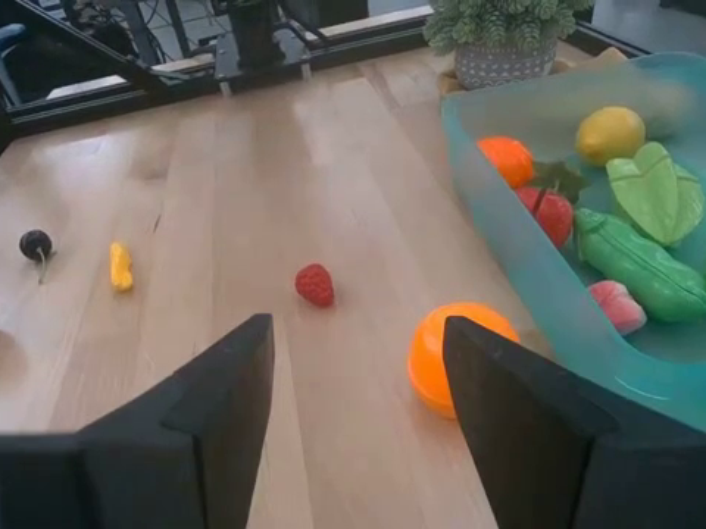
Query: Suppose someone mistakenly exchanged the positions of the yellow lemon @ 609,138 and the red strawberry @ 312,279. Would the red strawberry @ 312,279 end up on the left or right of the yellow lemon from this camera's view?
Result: right
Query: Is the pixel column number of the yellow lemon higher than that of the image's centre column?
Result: yes
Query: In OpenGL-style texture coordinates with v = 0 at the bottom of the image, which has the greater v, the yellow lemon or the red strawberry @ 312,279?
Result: the yellow lemon
